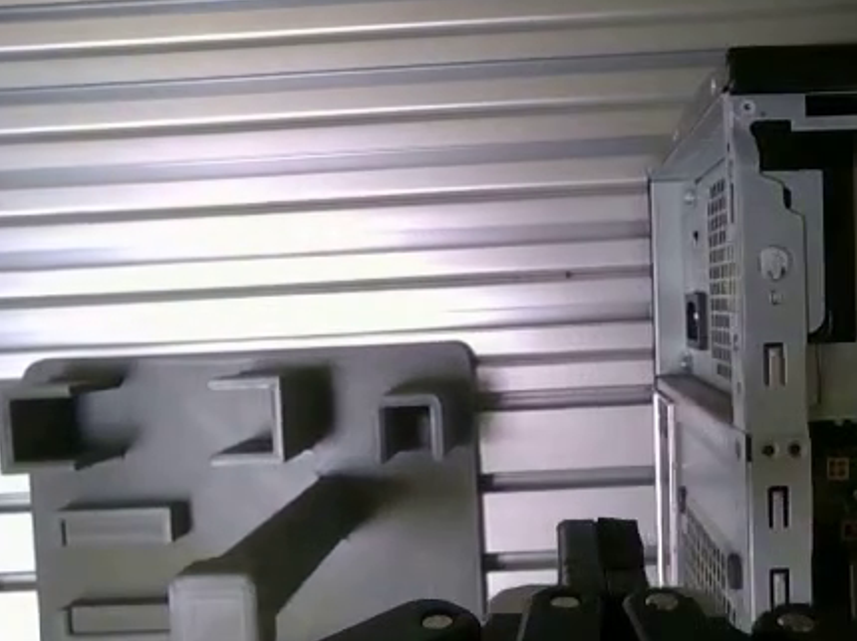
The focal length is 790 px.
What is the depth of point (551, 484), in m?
0.380
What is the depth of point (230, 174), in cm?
37.7
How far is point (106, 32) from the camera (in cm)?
37.5
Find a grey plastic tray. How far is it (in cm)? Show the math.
Location: (236, 506)
Opposite edges: (36, 556), (476, 481)
Apparent size = √((476 − 36)² + (556 − 481)²) = 446 px
Real size ≈ 21.8 cm
Distance from the camera = focal length × real size / apparent size = 790 × 21.8 / 446 = 38.6 cm
